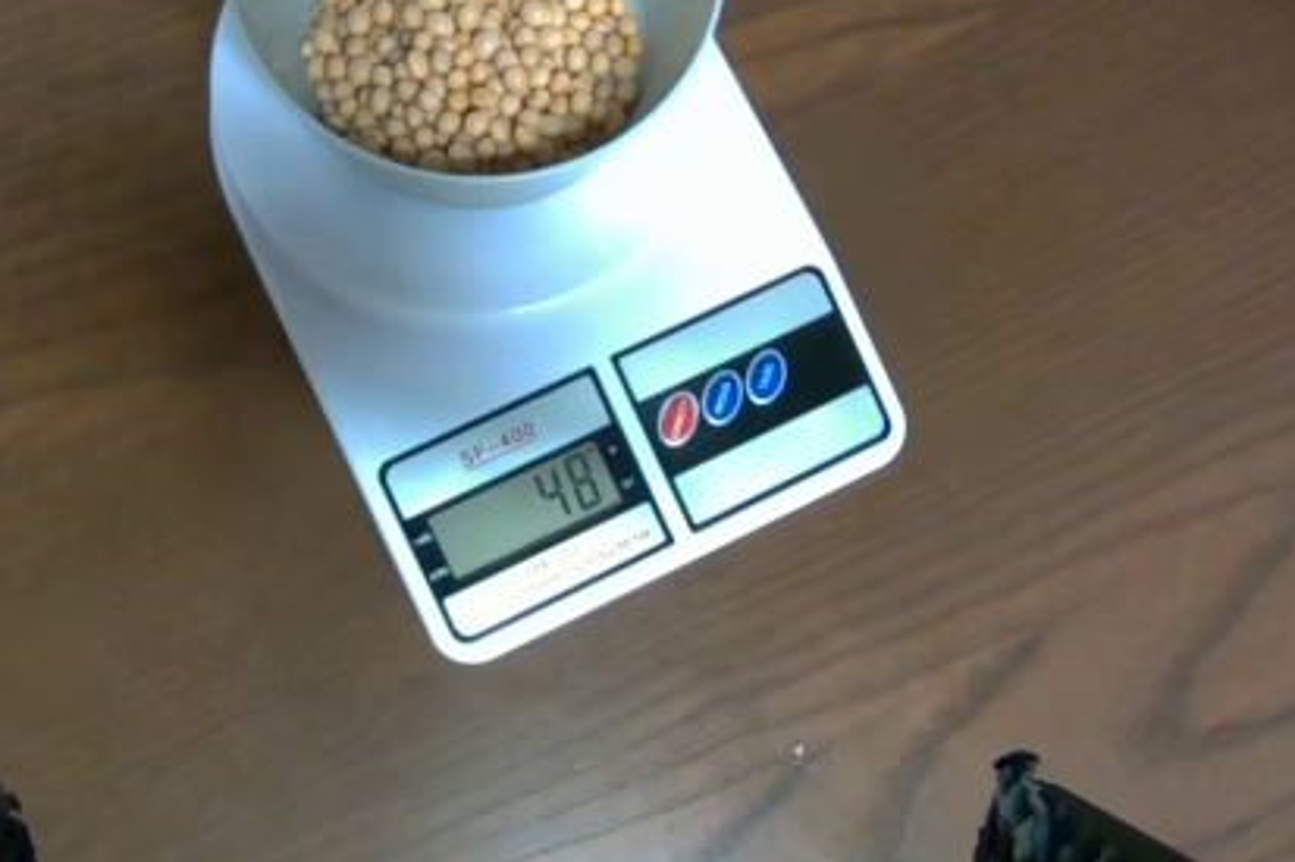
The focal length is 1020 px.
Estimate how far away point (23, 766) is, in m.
0.285
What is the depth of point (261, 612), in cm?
29.5
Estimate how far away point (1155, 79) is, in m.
0.335
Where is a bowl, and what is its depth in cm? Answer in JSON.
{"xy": [681, 4], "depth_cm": 25.9}
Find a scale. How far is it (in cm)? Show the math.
Pixel: (594, 365)
Endpoints: (301, 361), (770, 141)
Apparent span = sqrt((770 - 301)^2 + (361 - 141)^2) = 518 px
True span: about 15.1 cm
Depth = focal length * true span / apparent span = 1020 * 15.1 / 518 = 29.7 cm
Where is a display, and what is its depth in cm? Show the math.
Pixel: (556, 493)
Endpoints: (443, 548), (607, 470)
Apparent span = sqrt((607 - 443)^2 + (548 - 470)^2) = 182 px
True span: about 5.1 cm
Depth = focal length * true span / apparent span = 1020 * 5.1 / 182 = 28.6 cm
